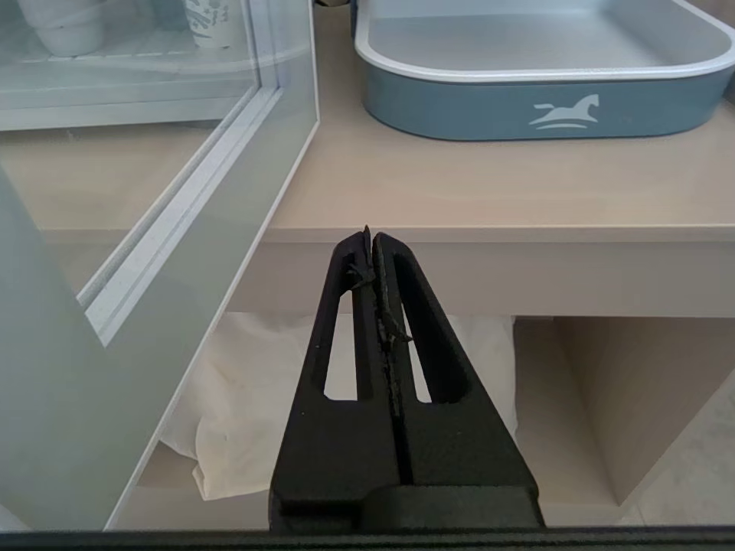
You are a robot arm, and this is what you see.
Where along the depth axis is the surface at (413, 24), counting from the camera, in inches?
26.3
Which is nearer to us in this shot, the surface at (585, 278) or the surface at (708, 345)?
surface at (585, 278)
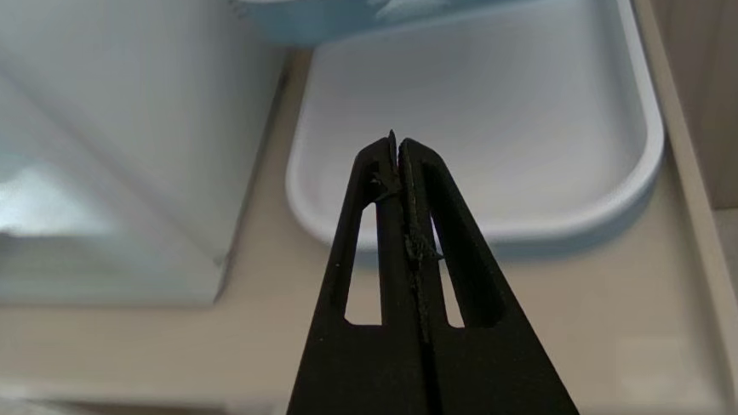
Where along the depth axis is the counter seen at (282, 339), counting from the camera, in inches?
21.1
Which is nearer to us in this shot, the surface at (225, 207) or the tray seen at (621, 187)?
tray seen at (621, 187)
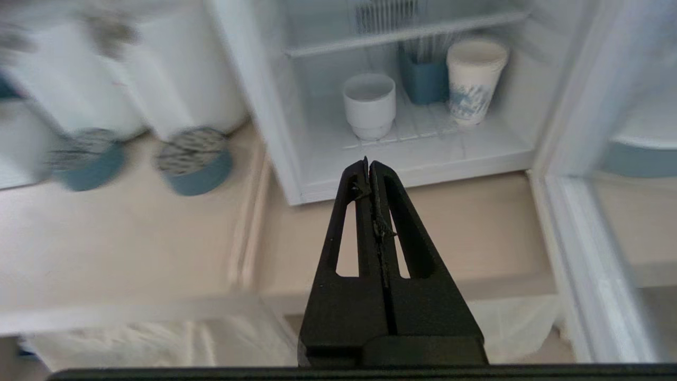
Where along the depth axis is the small plain white cup seen at (369, 105), counting from the camera, in inches?
17.7
Which is nearer to us in this shot, the surface at (561, 269) or the surface at (184, 91)?
surface at (561, 269)
